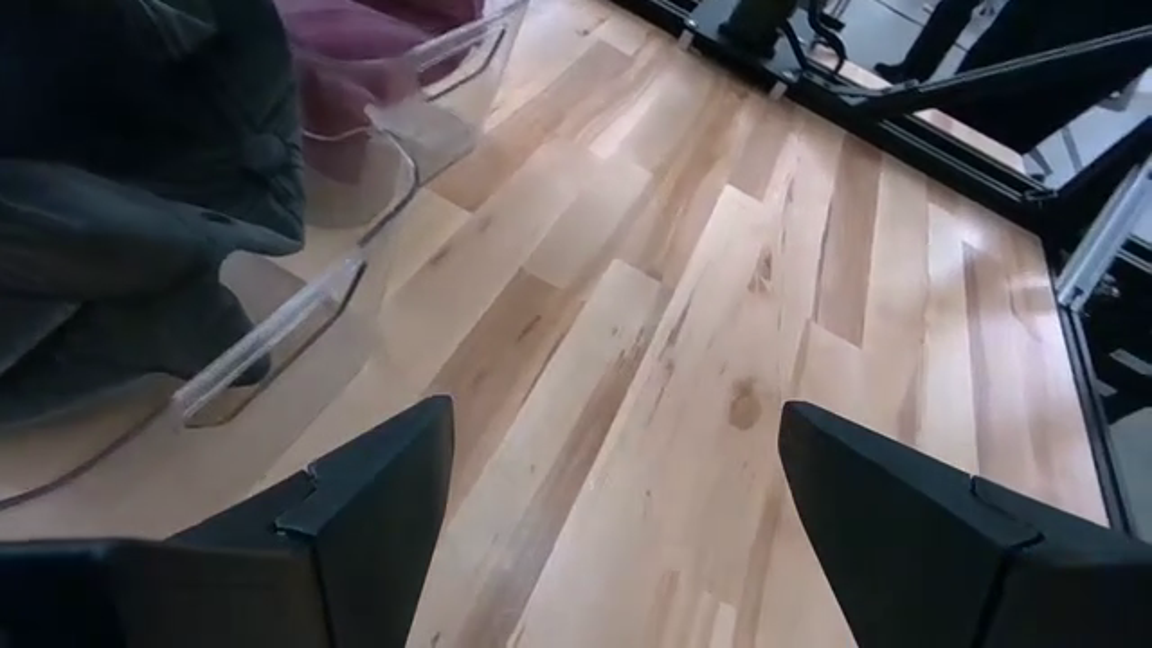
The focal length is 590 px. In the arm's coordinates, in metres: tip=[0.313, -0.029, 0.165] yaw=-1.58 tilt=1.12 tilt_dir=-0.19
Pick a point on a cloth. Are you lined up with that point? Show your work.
Cloth: at (153, 162)
Spot straight below the gripper: (461, 646)
Offset right in the picture ~ -0.155 m
Offset up in the picture ~ 0.137 m
Picture right, in the arm's axes = (cos(yaw), sin(yaw)) = (cos(-1.58), sin(-1.58)) = (-0.009, -1.000)
Picture up, in the arm's axes = (-sin(yaw), cos(yaw)) = (1.000, -0.009)
Move = offset right * picture right + offset up * picture up = -0.155 * (-0.009, -1.000) + 0.137 * (1.000, -0.009) = (0.138, 0.154) m
New position = tip + move = (0.313, -0.029) + (0.138, 0.154) = (0.451, 0.125) m
Length of the move = sqrt(0.138**2 + 0.154**2) = 0.207 m
Lined up (within 0.02 m)? 0.207 >= 0.02, so no
